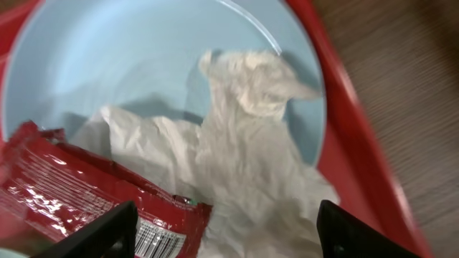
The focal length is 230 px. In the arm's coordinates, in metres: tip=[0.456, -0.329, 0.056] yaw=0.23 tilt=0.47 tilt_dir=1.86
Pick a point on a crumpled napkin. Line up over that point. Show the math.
Crumpled napkin: pixel (244, 158)
Going straight down, the gripper lands at: (229, 194)
Offset right in the image ≈ 0.007 m
Offset up in the image ≈ 0.019 m
Image right, in the arm's axes = (cos(yaw), sin(yaw)) = (cos(0.23), sin(0.23)) = (0.974, 0.228)
Image up, in the arm's axes = (-sin(yaw), cos(yaw)) = (-0.228, 0.974)
Move = offset right × image right + offset up × image up = 0.007 × (0.974, 0.228) + 0.019 × (-0.228, 0.974) = (0.002, 0.020) m
New position = tip + move = (0.456, -0.329) + (0.002, 0.020) = (0.458, -0.309) m
Distance to move = √(0.002² + 0.020²) = 0.02010 m
Already lined up (within 0.02 m)? 0.02010 ≥ 0.02, so no
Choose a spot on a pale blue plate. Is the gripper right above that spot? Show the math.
Pale blue plate: pixel (143, 58)
Going straight down, the gripper lands at: (229, 194)
Offset right in the image ≈ -0.056 m
Offset up in the image ≈ 0.079 m
Image right, in the arm's axes = (cos(yaw), sin(yaw)) = (cos(0.23), sin(0.23)) = (0.974, 0.228)
Image up, in the arm's axes = (-sin(yaw), cos(yaw)) = (-0.228, 0.974)
Move = offset right × image right + offset up × image up = -0.056 × (0.974, 0.228) + 0.079 × (-0.228, 0.974) = (-0.073, 0.064) m
New position = tip + move = (0.456, -0.329) + (-0.073, 0.064) = (0.383, -0.265) m
Distance to move = √((-0.073)² + 0.064²) = 0.097 m
Lined up (within 0.02 m)? 0.097 ≥ 0.02, so no
